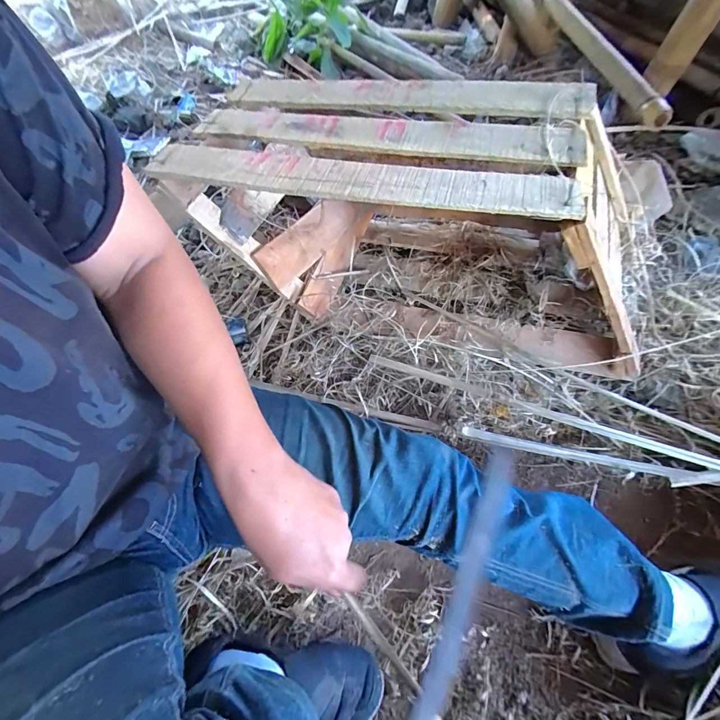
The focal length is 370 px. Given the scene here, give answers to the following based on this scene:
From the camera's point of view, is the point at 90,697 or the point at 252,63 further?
the point at 252,63

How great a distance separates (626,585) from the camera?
1.546ft

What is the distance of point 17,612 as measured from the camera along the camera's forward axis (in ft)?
0.796

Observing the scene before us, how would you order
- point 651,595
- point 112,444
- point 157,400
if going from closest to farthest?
point 112,444 → point 157,400 → point 651,595

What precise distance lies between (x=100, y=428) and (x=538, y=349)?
67.8 centimetres

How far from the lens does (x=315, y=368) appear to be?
70.1 centimetres

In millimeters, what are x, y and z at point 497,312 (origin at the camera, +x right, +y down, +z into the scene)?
(271, -93, 722)

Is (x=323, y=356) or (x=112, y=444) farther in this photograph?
(x=323, y=356)

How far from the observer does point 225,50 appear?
1.523 metres

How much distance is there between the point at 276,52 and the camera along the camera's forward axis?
1416 millimetres

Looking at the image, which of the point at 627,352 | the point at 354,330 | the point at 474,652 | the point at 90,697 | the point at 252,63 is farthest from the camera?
the point at 252,63

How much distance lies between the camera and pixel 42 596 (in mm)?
259

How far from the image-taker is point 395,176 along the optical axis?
493 mm

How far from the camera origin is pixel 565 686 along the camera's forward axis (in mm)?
500

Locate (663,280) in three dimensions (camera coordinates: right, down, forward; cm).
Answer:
(64.8, -17.0, 78.6)

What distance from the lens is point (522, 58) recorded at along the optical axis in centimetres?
127.7

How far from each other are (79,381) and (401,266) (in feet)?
2.221

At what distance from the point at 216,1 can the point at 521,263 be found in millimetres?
1925

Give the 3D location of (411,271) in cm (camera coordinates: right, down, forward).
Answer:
(11.1, -19.1, 79.6)

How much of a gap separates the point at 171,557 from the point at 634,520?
0.697 meters

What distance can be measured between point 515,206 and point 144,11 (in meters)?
1.975

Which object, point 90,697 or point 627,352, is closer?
point 90,697

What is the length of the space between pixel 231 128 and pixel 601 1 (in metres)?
1.634
